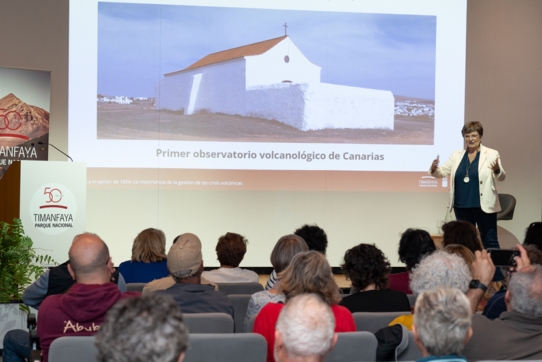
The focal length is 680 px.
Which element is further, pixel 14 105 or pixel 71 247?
pixel 14 105

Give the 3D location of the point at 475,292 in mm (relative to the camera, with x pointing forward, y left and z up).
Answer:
(3021, -926, -505)

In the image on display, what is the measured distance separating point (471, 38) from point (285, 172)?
2942 mm

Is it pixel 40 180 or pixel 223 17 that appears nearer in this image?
pixel 40 180

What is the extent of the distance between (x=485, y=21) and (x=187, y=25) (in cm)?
374

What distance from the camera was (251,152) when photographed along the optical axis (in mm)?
8106

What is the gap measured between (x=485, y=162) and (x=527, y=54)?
11.0 ft

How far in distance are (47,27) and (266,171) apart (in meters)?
2.95

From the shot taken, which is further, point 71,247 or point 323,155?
point 323,155

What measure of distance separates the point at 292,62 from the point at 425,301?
6.51 metres

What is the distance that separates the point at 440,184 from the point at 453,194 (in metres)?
2.22

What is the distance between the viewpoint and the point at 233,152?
8.08 m

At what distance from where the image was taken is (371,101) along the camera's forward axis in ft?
27.1

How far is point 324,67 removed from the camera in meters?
8.21

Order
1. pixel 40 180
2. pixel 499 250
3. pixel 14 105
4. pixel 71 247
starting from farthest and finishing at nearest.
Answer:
pixel 14 105, pixel 40 180, pixel 499 250, pixel 71 247

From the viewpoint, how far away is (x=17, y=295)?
5041 millimetres

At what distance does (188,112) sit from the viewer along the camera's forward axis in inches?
317

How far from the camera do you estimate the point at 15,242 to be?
506 cm

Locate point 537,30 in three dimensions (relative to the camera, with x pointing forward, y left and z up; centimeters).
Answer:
(868, -345, 195)

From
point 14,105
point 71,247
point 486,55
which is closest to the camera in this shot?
point 71,247

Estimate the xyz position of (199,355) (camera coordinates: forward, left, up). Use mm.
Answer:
(2471, 259, -636)

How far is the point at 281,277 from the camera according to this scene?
3004 mm

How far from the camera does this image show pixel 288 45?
815 cm
